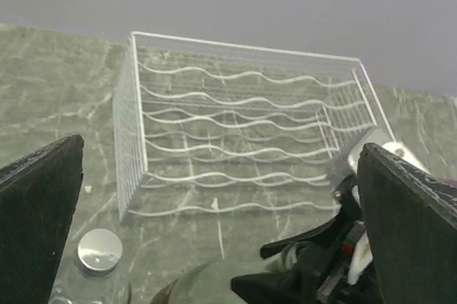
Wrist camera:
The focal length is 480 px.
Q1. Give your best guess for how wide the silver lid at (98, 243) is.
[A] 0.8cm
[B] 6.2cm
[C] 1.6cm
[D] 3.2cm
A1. D

